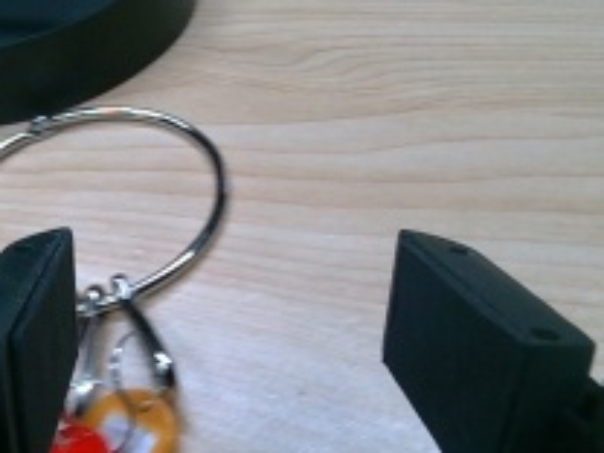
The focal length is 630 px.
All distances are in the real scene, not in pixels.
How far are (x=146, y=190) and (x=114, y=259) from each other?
28mm

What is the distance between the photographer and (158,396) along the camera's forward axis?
0.458 feet

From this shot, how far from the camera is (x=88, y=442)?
12.2 centimetres

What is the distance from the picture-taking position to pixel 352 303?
6.37 inches

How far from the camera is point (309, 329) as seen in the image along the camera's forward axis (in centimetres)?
15.6

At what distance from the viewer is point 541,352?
2.69 inches

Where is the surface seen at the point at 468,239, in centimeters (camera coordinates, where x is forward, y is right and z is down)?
(17.6, 4.2, 0.4)

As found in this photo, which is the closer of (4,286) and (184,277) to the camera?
(4,286)

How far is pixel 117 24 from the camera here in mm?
208

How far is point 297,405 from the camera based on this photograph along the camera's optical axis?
14.3cm

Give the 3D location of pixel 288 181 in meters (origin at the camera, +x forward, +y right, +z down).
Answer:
(0.191, -0.005, -0.013)

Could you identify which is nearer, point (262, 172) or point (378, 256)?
point (378, 256)

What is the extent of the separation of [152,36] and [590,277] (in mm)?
158

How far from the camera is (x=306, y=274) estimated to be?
16.8cm

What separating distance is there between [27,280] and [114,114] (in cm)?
14.2

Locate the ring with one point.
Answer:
(82, 198)

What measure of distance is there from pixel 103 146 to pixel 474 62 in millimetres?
127

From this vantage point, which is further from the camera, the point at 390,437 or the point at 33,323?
the point at 390,437
